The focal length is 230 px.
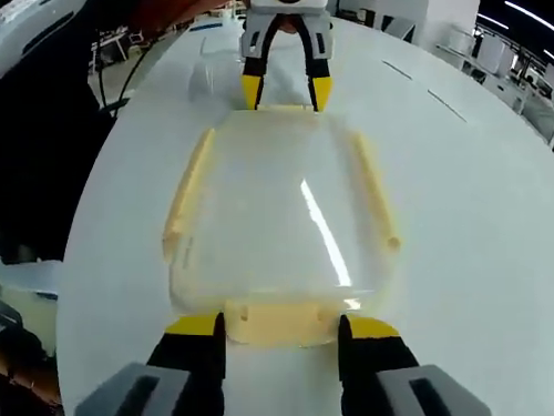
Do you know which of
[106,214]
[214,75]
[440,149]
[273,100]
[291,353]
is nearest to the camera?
[291,353]

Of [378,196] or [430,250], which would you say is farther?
[378,196]

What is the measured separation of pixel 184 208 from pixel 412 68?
2.223ft

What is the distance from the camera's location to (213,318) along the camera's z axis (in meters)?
0.097

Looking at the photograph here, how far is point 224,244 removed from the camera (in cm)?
15.2

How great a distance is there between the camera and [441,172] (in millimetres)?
206

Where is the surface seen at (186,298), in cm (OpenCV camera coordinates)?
(-5.6, 5.6, 12.9)

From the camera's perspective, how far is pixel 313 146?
0.708ft

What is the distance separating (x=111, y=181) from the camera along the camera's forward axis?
0.197 m

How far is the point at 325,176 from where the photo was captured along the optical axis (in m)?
0.192

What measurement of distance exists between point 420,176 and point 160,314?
0.249m

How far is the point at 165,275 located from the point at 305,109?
0.231 m

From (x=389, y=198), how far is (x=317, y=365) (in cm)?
14.1

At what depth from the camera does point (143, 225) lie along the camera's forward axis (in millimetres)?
164

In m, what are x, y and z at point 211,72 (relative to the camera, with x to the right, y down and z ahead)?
(-0.124, -0.255, 0.375)

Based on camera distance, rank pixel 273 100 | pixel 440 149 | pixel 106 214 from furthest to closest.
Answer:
1. pixel 273 100
2. pixel 440 149
3. pixel 106 214

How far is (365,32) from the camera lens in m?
0.891

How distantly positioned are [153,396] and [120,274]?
12.5cm

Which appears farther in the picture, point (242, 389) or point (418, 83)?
point (418, 83)

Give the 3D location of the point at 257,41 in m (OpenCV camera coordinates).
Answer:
(-0.022, -0.180, 0.206)

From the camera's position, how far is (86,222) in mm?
165

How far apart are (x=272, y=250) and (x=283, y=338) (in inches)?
2.24

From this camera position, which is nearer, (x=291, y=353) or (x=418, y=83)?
(x=291, y=353)
